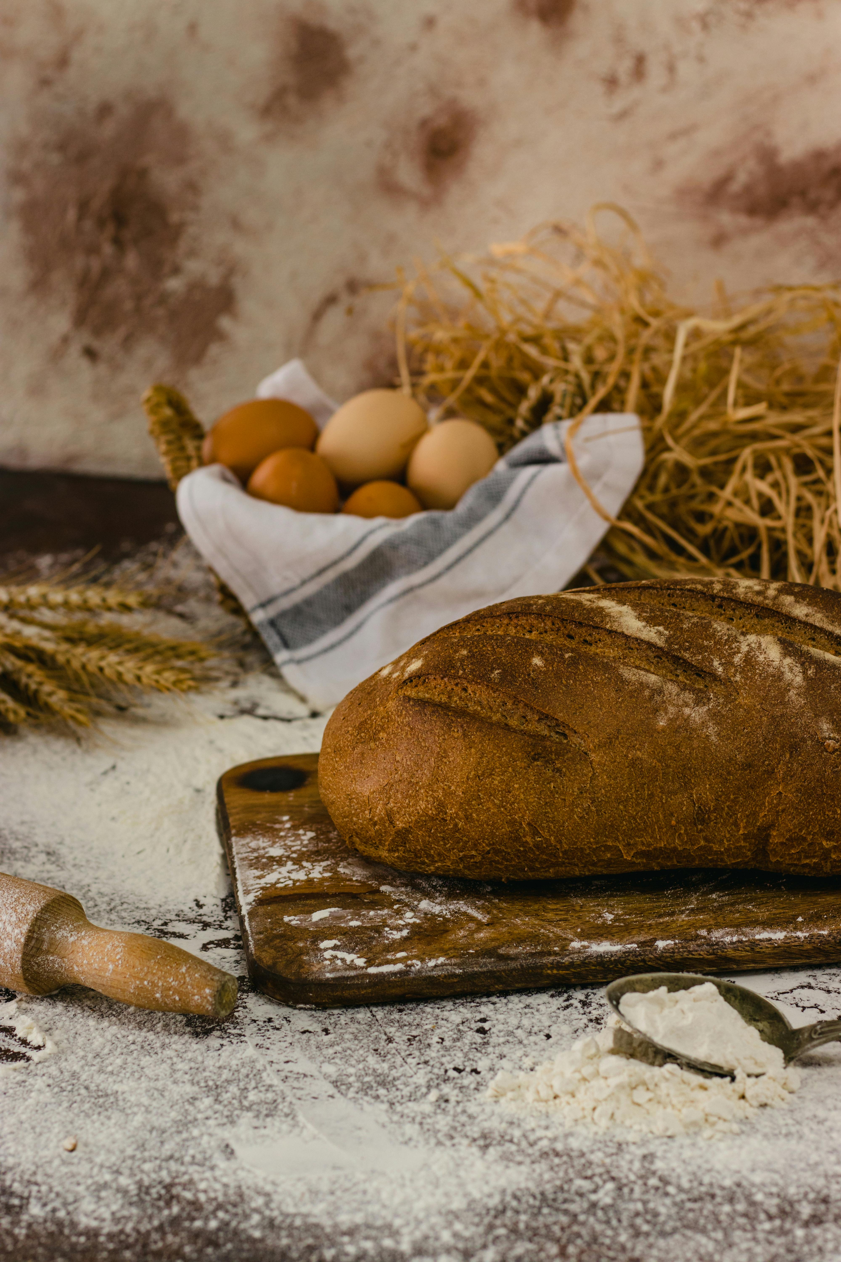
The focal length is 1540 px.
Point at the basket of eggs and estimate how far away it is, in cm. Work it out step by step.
Pixel: (378, 515)
Opposite edges: (182, 515), (620, 504)
Size in the image = √((620 - 182)² + (515 - 504)²) = 438 px
Real size ≈ 22.2 cm
Depth = focal length × real size / size in the image = 1540 × 22.2 / 438 = 78.1 cm
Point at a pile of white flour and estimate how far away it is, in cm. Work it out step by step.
Pixel: (665, 1085)
Opposite edges: (488, 1093), (781, 1058)
Size in the image = √((781 - 488)² + (1093 - 1058)²) = 295 px
Real size ≈ 9.6 cm
Depth = focal length × real size / size in the image = 1540 × 9.6 / 295 = 50.1 cm
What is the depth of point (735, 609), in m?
0.61
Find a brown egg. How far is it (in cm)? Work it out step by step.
Pixel: (257, 434)
Opposite edges: (202, 453), (310, 416)
Size in the image = √((310 - 202)² + (453 - 416)²) = 114 px
Real size ≈ 6.0 cm
Depth = focal length × real size / size in the image = 1540 × 6.0 / 114 = 81.1 cm
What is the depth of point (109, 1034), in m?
0.53
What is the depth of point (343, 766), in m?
0.60
